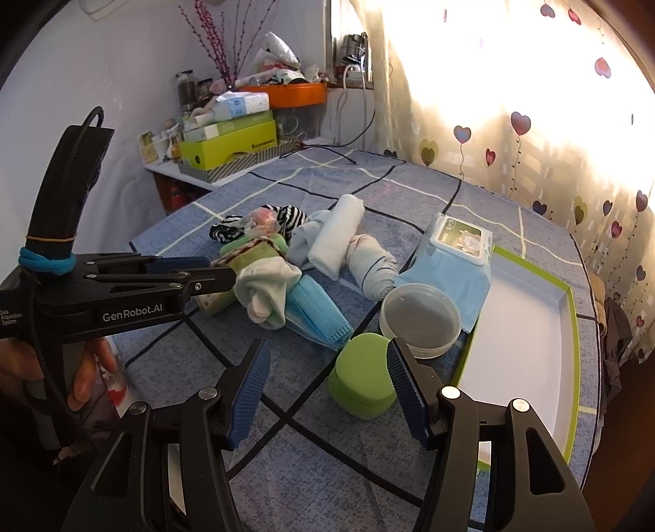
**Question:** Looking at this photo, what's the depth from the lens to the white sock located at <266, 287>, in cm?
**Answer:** about 22.4 cm

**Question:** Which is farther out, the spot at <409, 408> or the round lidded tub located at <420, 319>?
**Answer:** the round lidded tub located at <420, 319>

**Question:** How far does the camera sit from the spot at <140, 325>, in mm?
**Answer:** about 95 mm

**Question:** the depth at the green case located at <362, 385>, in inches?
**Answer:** about 6.0 in

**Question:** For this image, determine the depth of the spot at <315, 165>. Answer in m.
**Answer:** about 0.565 m

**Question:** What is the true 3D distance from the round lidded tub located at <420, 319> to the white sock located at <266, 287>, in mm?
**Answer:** about 136 mm

